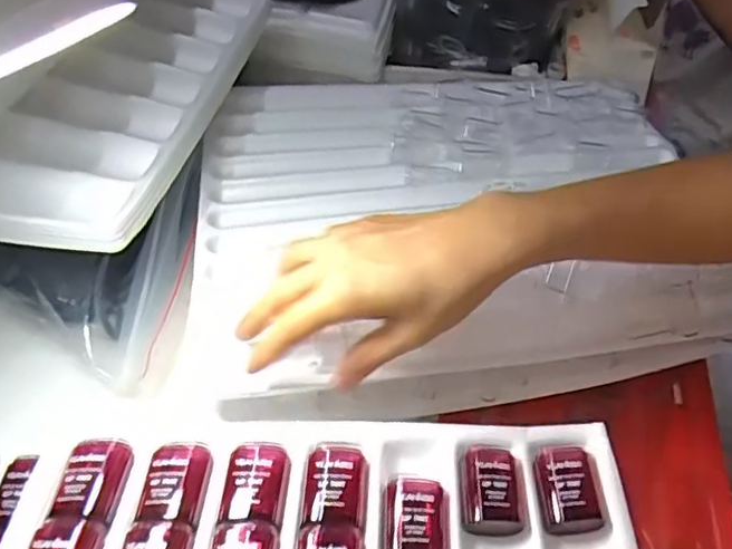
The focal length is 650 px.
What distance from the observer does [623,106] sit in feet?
1.882

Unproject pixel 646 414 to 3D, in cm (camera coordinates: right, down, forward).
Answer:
(19.9, 9.9, 44.3)

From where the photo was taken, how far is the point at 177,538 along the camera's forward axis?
1.076ft

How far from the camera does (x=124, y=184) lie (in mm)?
423

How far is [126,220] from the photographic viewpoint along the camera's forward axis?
0.406 meters

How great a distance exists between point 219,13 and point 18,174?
230 mm

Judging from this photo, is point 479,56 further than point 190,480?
Yes

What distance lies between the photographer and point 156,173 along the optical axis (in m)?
0.430

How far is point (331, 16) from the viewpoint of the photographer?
25.15 inches

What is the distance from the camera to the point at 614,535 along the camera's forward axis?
32.7 cm

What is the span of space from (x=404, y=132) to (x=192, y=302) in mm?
214

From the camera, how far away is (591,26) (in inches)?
25.26

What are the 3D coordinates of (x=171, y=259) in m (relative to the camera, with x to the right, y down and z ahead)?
(-0.132, -0.011, 0.469)

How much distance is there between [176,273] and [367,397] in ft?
0.505

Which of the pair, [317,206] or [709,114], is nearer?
[317,206]

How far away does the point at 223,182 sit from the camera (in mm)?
514

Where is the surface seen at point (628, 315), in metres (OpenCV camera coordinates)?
(0.176, 0.027, 0.419)

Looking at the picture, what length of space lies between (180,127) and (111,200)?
8.2cm

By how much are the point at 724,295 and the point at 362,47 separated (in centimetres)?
40.4

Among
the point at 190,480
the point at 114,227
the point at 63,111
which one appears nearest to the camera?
the point at 190,480

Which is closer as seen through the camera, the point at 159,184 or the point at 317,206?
the point at 159,184

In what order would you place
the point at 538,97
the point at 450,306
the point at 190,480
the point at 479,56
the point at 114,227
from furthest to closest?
the point at 479,56, the point at 538,97, the point at 114,227, the point at 190,480, the point at 450,306

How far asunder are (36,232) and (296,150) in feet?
0.673
